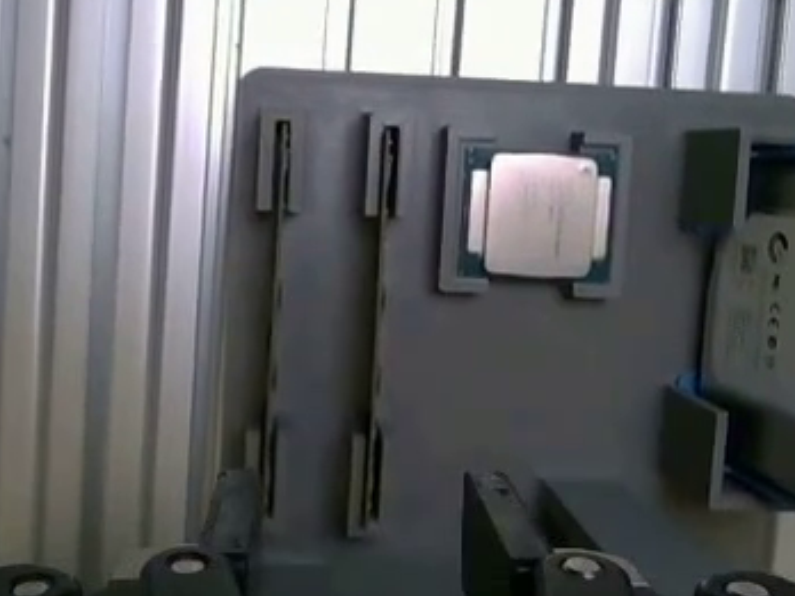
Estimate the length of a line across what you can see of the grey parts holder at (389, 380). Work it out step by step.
Real span ≈ 17.2 cm
Edges: (227, 316), (697, 340)
Span in pixels = sqrt((697 - 227)^2 + (340 - 316)^2) = 471 px
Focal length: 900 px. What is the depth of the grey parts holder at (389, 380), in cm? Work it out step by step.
Depth = focal length * real span / span in pixels = 900 * 17.2 / 471 = 32.9 cm
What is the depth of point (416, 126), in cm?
31.8
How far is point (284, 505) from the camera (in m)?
0.32
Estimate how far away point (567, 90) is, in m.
0.32
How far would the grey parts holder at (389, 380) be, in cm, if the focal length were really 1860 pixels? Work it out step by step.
Depth = focal length * real span / span in pixels = 1860 * 17.2 / 471 = 67.9 cm
